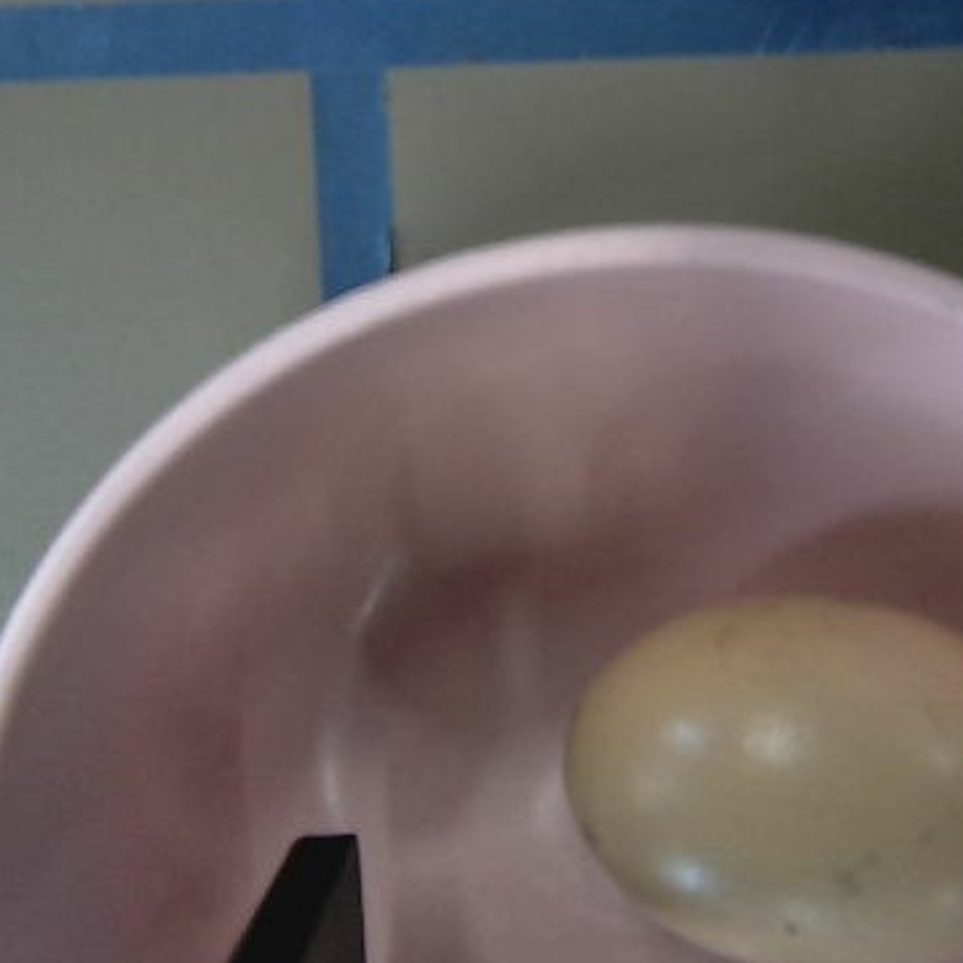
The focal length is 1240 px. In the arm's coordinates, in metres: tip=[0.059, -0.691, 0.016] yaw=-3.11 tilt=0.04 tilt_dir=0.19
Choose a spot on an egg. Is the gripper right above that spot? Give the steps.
Egg: at (822, 785)
Spot straight below the gripper: (720, 860)
Offset right in the picture ≈ 0.011 m
Offset up in the picture ≈ 0.022 m
Picture right, in the arm's axes = (cos(yaw), sin(yaw)) = (cos(-3.11), sin(-3.11)) = (-1.000, -0.032)
Picture up, in the arm's axes = (-sin(yaw), cos(yaw)) = (0.032, -1.000)
Move = offset right * picture right + offset up * picture up = 0.011 * (-1.000, -0.032) + 0.022 * (0.032, -1.000) = (-0.010, -0.022) m
Goal = tip + move = (0.059, -0.691) + (-0.010, -0.022) = (0.049, -0.713) m
Length of the move = sqrt((-0.010)^2 + (-0.022)^2) = 0.024 m
Lined up (within 0.02 m)? 0.024 >= 0.02, so no
